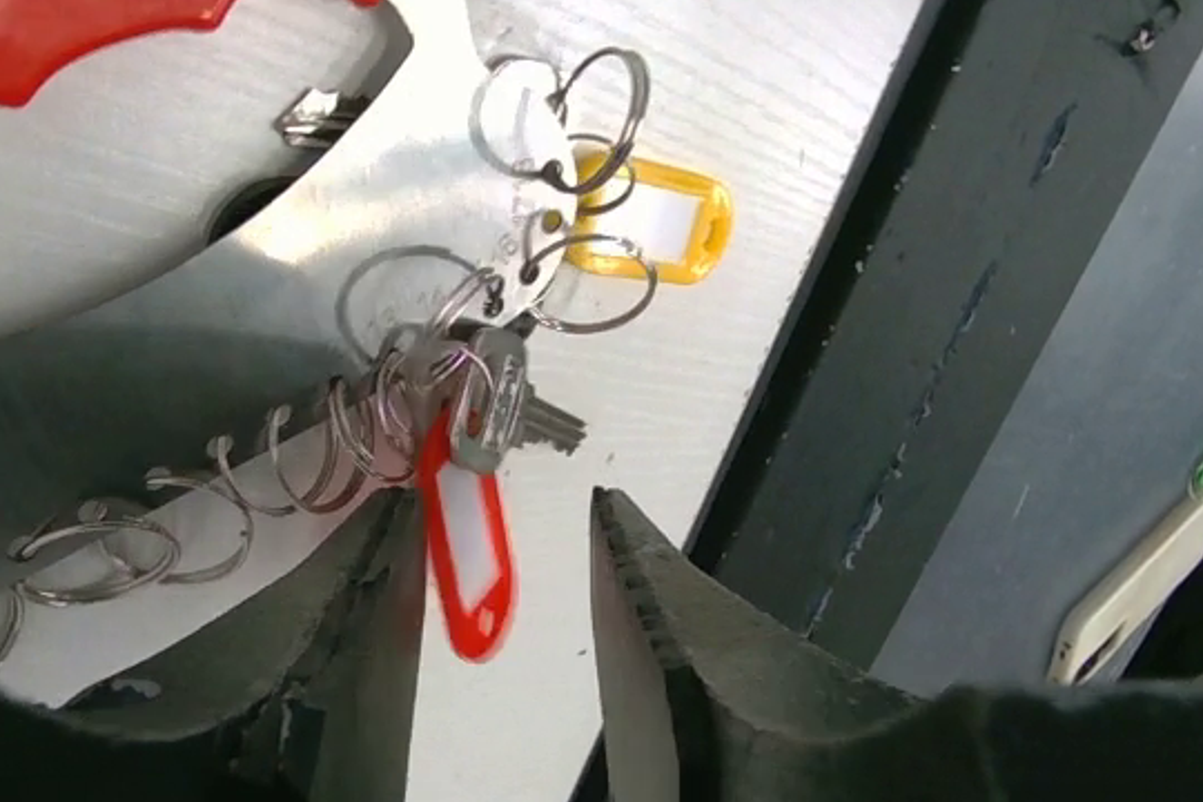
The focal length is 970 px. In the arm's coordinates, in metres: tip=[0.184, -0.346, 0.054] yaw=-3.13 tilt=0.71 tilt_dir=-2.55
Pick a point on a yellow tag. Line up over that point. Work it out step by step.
Yellow tag: pixel (678, 212)
Going straight down, the gripper lands at: (423, 439)
Offset right in the image ~ 0.066 m
Offset up in the image ~ 0.025 m
Image right, in the arm's axes = (cos(yaw), sin(yaw)) = (cos(-3.13), sin(-3.13)) = (-1.000, -0.012)
Image up, in the arm's axes = (-sin(yaw), cos(yaw)) = (0.012, -1.000)
Move = offset right * image right + offset up * image up = 0.066 * (-1.000, -0.012) + 0.025 * (0.012, -1.000) = (-0.066, -0.026) m
New position = tip + move = (0.184, -0.346) + (-0.066, -0.026) = (0.118, -0.372) m
Length of the move = sqrt((-0.066)**2 + (-0.026)**2) = 0.071 m
Lined up to begin with (within 0.02 m)? 0.071 >= 0.02, so no
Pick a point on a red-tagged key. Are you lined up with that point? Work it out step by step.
Red-tagged key: pixel (466, 535)
Going straight down, the gripper lands at: (423, 439)
Offset right in the image ~ 0.007 m
Offset up in the image ~ -0.021 m
Image right, in the arm's axes = (cos(yaw), sin(yaw)) = (cos(-3.13), sin(-3.13)) = (-1.000, -0.012)
Image up, in the arm's axes = (-sin(yaw), cos(yaw)) = (0.012, -1.000)
Move = offset right * image right + offset up * image up = 0.007 * (-1.000, -0.012) + (-0.021) * (0.012, -1.000) = (-0.007, 0.021) m
New position = tip + move = (0.184, -0.346) + (-0.007, 0.021) = (0.177, -0.325) m
Length of the move = sqrt((-0.007)**2 + 0.021**2) = 0.022 m
Lined up (within 0.02 m)? 0.022 >= 0.02, so no
